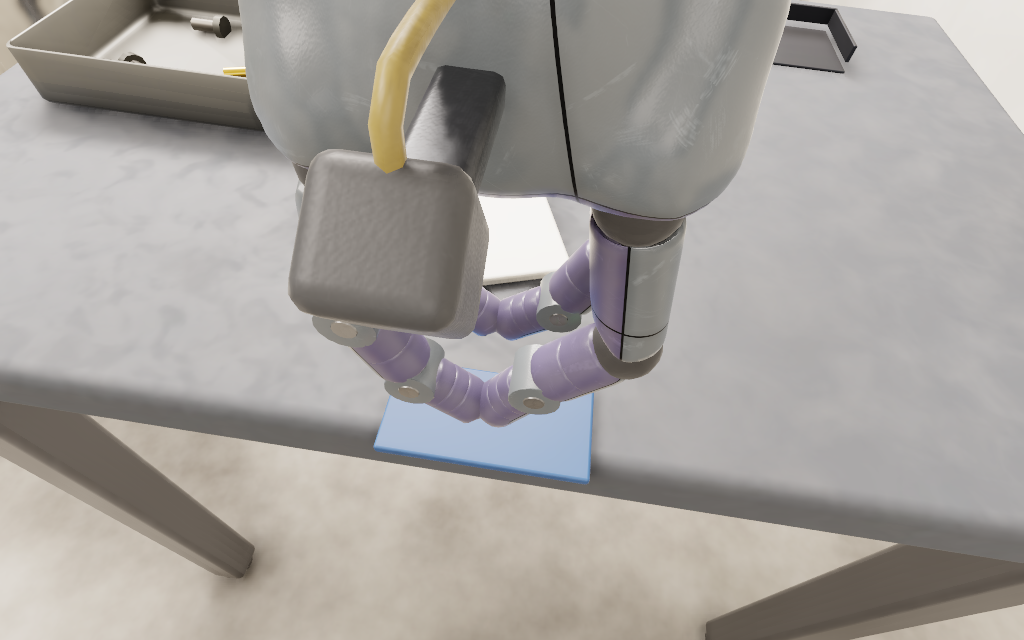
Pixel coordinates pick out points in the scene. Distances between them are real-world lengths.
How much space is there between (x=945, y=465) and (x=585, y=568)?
2.657 ft

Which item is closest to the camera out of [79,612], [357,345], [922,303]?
[357,345]

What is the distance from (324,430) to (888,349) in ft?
1.217

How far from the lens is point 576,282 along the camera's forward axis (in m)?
0.205

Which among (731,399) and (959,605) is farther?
(959,605)

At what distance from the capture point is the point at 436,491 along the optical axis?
108.2cm

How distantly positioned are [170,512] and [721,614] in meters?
0.934

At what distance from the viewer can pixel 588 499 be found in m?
1.091

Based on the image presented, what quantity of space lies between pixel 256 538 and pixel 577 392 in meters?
1.046

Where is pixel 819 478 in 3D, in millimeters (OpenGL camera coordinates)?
(175, -90, -301)

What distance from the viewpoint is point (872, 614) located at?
552 millimetres

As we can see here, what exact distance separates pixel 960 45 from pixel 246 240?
2.040 meters

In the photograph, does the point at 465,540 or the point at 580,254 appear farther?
the point at 465,540

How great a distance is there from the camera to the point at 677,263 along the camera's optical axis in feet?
0.437

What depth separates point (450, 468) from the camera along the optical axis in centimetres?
32.5

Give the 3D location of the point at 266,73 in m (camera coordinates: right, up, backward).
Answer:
(-0.047, 0.047, -0.101)

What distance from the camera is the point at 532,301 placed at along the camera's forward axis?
0.226 meters

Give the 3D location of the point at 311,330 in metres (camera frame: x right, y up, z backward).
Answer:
(-0.129, -0.007, -0.340)

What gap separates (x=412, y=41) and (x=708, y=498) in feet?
1.021

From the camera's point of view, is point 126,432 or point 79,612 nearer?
point 79,612

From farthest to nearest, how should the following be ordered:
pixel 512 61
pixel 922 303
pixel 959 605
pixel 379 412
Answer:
pixel 959 605 → pixel 922 303 → pixel 379 412 → pixel 512 61

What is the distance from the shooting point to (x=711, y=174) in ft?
0.340

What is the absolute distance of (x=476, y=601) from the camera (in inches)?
38.04
